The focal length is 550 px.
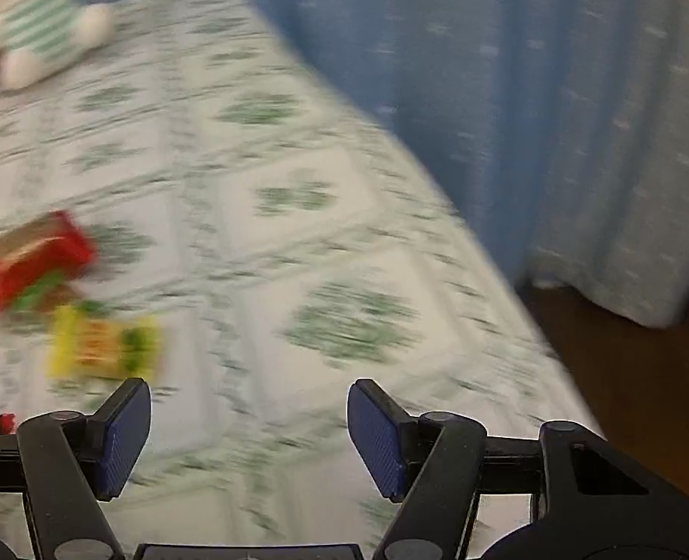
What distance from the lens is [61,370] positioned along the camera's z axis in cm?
20.4

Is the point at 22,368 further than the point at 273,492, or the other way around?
the point at 22,368

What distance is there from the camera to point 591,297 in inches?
45.53

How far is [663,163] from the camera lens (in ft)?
2.869

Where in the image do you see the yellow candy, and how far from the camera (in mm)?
[103, 341], 215 mm

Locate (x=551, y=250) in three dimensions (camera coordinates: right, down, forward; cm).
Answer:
(43.8, -5.7, 113.1)

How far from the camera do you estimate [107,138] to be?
13.61 inches

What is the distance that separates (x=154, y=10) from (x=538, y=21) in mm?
540

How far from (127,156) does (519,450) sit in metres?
0.306

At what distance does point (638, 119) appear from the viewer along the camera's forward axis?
33.80 inches

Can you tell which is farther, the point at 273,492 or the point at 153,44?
the point at 153,44

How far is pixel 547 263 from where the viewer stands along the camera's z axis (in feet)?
3.799

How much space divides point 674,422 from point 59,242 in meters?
1.152

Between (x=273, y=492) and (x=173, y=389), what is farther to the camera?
(x=173, y=389)

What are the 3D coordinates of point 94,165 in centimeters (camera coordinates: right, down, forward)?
(-15.5, -7.2, 32.4)

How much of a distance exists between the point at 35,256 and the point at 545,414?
0.233 meters

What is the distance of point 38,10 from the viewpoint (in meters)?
0.393

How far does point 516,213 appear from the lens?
3.366ft
